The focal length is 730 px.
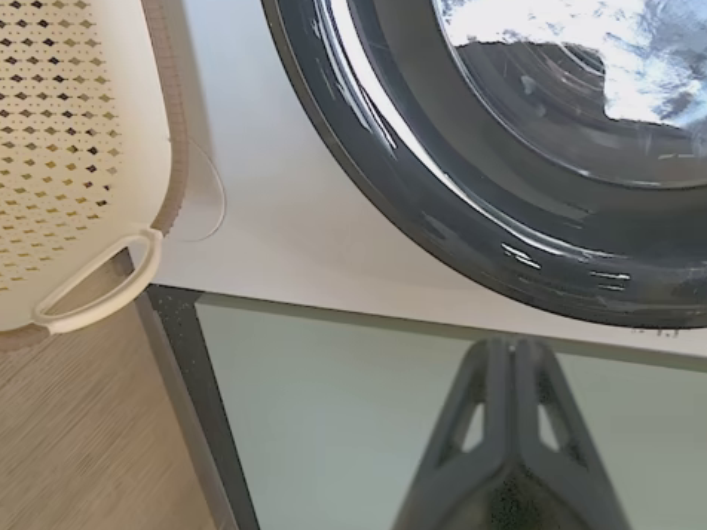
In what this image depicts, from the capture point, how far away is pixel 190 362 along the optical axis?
76.8cm

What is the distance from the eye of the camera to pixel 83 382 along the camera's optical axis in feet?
2.343

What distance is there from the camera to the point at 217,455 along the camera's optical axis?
842 millimetres

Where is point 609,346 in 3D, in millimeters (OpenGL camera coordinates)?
(203, -66, -560)

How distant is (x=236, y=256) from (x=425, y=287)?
0.543 feet

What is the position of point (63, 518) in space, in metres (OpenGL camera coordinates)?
(-0.250, -0.225, -0.712)

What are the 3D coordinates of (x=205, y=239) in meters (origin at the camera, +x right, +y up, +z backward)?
(-0.120, 0.021, -0.656)

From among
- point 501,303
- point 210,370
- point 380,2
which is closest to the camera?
point 380,2

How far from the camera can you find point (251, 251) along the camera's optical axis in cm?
64.3

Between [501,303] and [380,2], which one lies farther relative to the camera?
[501,303]

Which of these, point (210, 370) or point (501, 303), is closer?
point (501, 303)

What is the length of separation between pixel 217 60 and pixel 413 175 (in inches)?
6.78

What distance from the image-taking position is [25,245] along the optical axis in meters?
0.526

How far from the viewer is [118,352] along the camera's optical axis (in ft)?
2.478

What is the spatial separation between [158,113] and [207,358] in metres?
0.285

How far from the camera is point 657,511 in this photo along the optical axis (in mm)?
641

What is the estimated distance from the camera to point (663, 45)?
0.430 metres

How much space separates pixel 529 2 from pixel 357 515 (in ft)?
1.888

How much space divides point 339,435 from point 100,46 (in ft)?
1.338

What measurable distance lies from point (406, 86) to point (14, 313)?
0.262 m

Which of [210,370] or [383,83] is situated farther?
[210,370]

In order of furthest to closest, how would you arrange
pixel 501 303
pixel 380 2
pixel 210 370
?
pixel 210 370, pixel 501 303, pixel 380 2

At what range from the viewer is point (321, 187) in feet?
1.898
